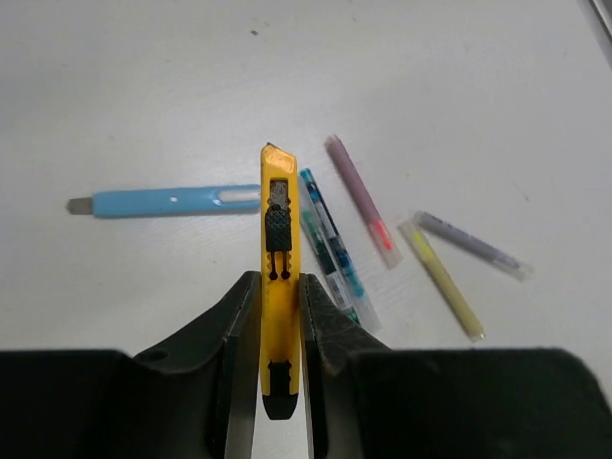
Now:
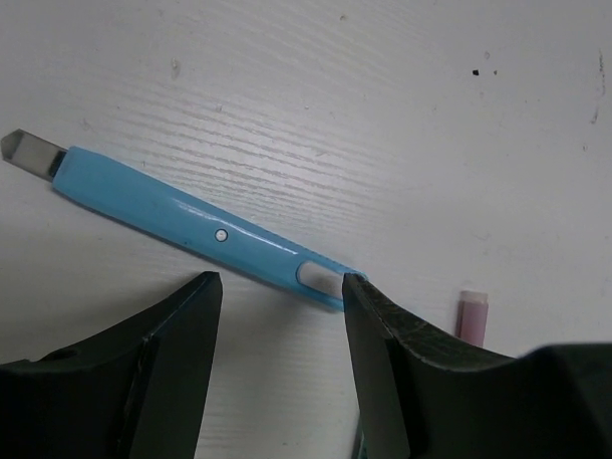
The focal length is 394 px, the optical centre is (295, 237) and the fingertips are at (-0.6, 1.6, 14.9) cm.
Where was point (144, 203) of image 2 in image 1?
[135, 202]
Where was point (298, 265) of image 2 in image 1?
[217, 195]
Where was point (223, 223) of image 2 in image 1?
[173, 193]
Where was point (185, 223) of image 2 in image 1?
[156, 202]
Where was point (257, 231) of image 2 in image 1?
[189, 189]
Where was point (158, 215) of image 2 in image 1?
[143, 204]
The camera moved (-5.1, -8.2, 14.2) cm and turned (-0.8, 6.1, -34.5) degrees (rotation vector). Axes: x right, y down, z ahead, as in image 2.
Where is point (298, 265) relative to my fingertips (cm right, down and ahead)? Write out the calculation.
In image 1: (217, 195)
Lens distortion: small
With the camera's turn undone = (217, 195) rotated by (0.8, -6.1, 34.5) degrees = (215, 139)
Parallax in y = 139 − 265 = -126 px
Pixels from centre = 139 − 237 = -98 px
Depth = (focal length × move down − pixels from centre × move ahead) / parallax = (394 × (-8.2) − (-98) × 14.2) / (-126) = (-3230.8 − (-1391.6)) / (-126) = -1839.2 / (-126) = 14.6 cm
Right of the camera = (x − centre x) × depth / focal length = (298 − 295) × 14.6 / 394 = 0.1 cm
Down from the camera = (y − centre y) × depth / focal length = (265 − 237) × 14.6 / 394 = 1.0 cm
From the fingertips = (right, down, depth) − fingertips = (0.1, 1.0, 14.6) − (-0.6, 1.6, 14.9) = (0.7, -0.6, -0.3) cm
Between the fingers? yes
